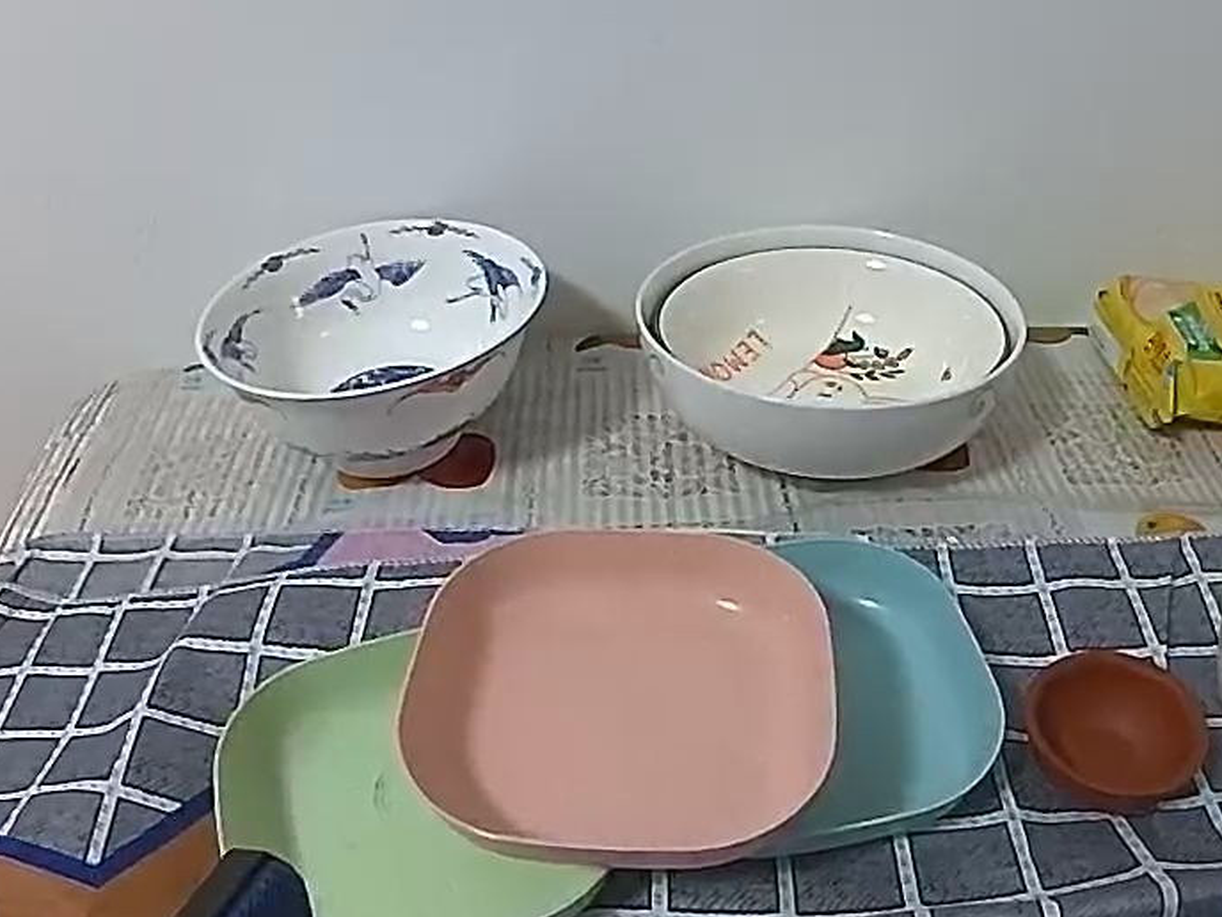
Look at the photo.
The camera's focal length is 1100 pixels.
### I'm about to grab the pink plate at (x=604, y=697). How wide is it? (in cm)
Close to 14.4cm.

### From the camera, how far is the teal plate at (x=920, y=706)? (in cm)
42.0cm, roughly.

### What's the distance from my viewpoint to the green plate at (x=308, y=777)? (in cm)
It's roughly 37.9cm from the lens.

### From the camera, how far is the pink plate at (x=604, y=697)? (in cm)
38.2cm, roughly.

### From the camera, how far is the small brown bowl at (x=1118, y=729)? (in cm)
40.9cm, roughly.

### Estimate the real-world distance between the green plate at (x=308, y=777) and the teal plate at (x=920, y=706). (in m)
About 0.237m apart.

